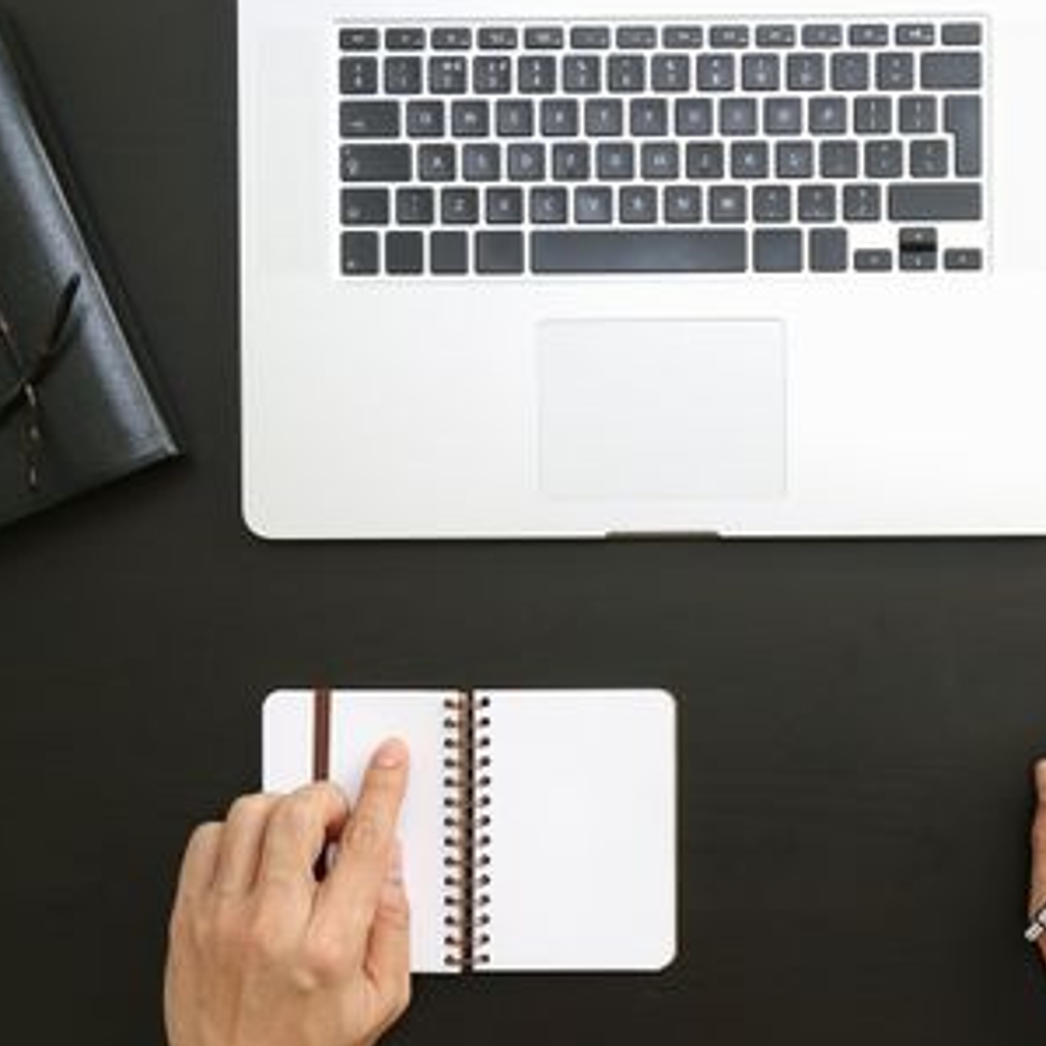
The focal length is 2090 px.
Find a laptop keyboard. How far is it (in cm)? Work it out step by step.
Pixel: (662, 148)
Edge pixels: (341, 155), (977, 141)
Size in the image = √((977 − 341)² + (155 − 141)²) = 636 px
Physical size ≈ 26.7 cm
Distance from the camera = focal length × physical size ÷ size in the image = 2090 × 26.7 ÷ 636 = 87.7 cm
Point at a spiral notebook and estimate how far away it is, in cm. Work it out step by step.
Pixel: (512, 816)
Edge pixels: (267, 701), (673, 897)
Size in the image = √((673 − 267)² + (897 − 701)²) = 451 px
Physical size ≈ 19.4 cm
Distance from the camera = focal length × physical size ÷ size in the image = 2090 × 19.4 ÷ 451 = 89.9 cm
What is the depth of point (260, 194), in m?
0.88
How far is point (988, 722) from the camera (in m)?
0.90
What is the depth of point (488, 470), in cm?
88.5
